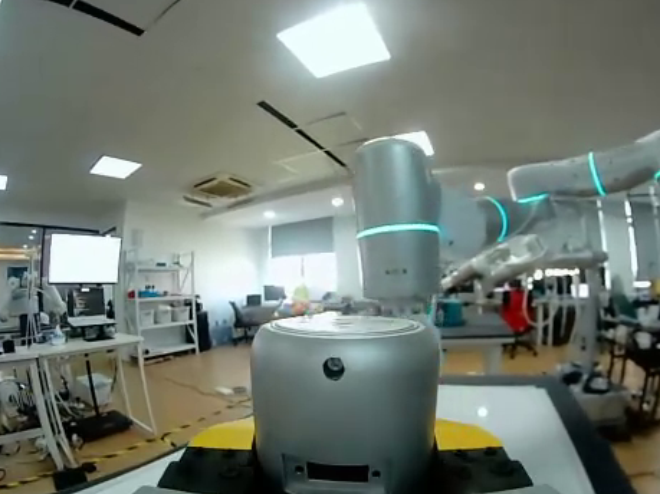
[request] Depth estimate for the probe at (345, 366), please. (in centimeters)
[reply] Its depth is about 6.4 centimeters.
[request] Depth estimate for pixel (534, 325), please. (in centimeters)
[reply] Its depth is about 356.0 centimeters.
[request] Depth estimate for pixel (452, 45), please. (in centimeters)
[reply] Its depth is about 168.6 centimeters.
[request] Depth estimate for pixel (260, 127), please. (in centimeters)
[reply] Its depth is about 287.1 centimeters.
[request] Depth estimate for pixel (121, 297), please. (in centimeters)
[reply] Its depth is about 399.2 centimeters.
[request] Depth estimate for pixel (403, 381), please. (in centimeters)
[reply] Its depth is about 6.5 centimeters.
